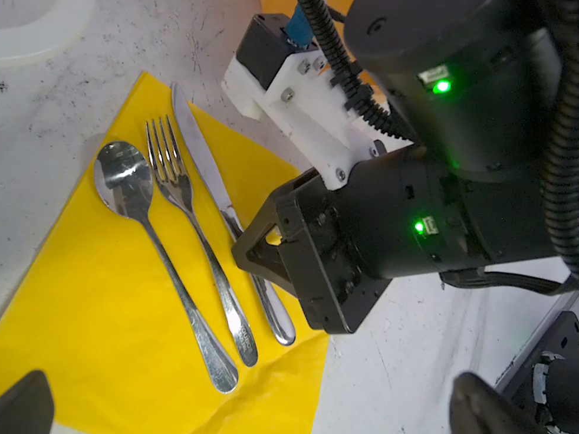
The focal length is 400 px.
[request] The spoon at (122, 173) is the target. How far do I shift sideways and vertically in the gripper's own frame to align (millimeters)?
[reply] left: 79 / down: 23
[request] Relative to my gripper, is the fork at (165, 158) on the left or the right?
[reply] left
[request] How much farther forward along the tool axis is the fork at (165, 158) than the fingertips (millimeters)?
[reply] 184
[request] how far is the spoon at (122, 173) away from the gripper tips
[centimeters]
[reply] 17.6
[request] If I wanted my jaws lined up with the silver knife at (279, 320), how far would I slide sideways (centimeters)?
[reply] right: 1.9
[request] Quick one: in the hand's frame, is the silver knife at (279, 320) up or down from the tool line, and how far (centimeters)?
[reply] down: 12.7
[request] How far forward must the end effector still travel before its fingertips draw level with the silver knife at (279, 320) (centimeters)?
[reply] 14.5
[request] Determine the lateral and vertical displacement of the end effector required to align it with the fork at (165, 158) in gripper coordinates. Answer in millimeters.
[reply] left: 58 / down: 27
